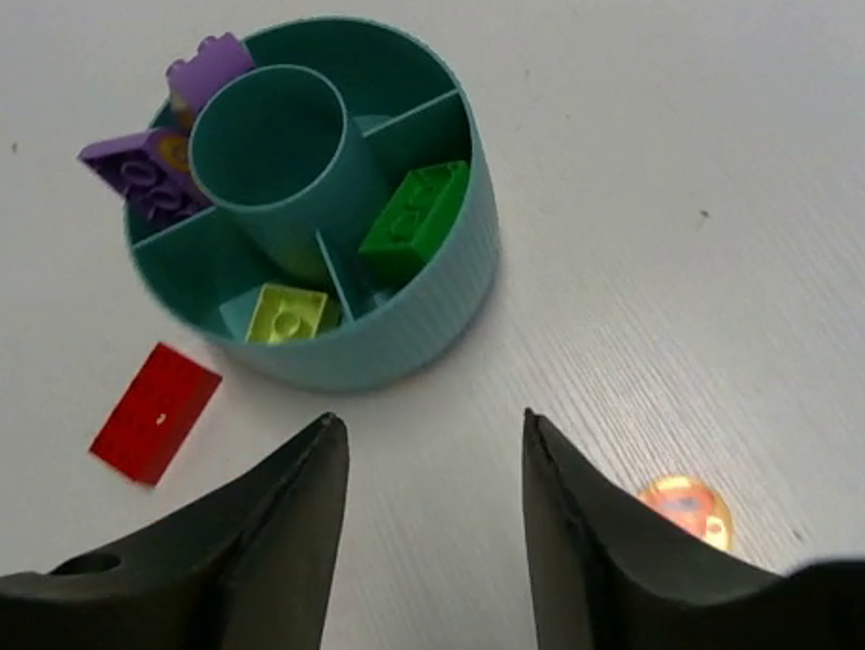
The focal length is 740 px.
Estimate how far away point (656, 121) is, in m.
0.377
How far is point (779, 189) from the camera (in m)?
0.354
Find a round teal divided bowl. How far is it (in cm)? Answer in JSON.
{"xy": [269, 233], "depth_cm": 27.9}
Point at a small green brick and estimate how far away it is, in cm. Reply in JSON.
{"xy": [416, 220], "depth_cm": 29.2}
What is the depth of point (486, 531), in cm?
33.0
